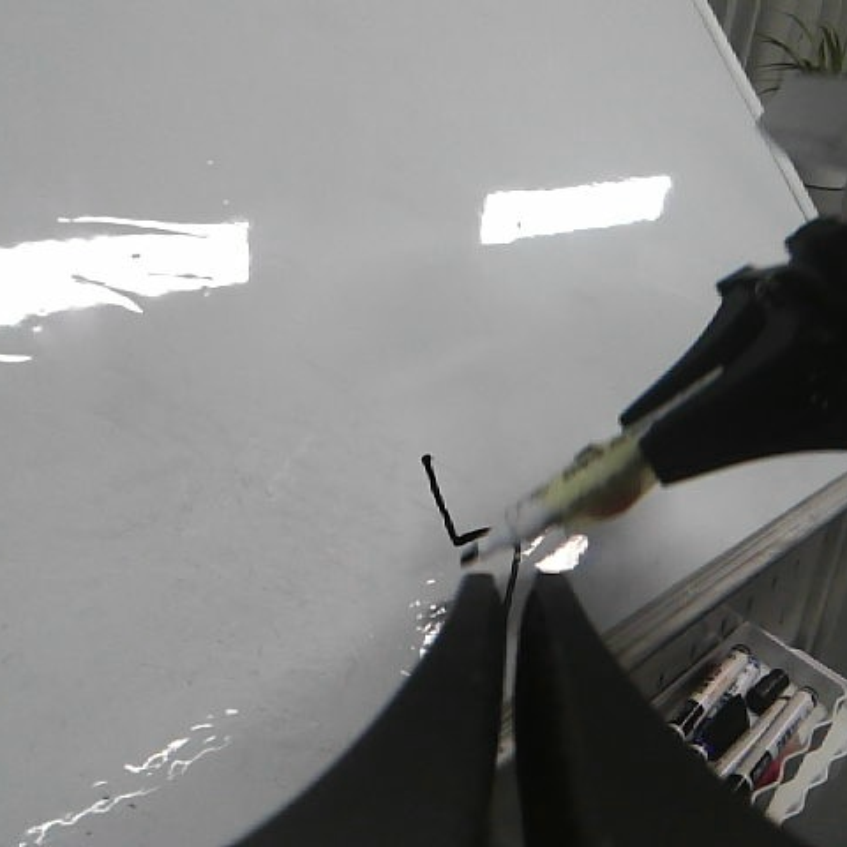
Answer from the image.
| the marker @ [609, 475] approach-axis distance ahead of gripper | 17.1cm |
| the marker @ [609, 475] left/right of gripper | right |
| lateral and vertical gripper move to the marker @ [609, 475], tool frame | 3.4cm right and 6.1cm down |
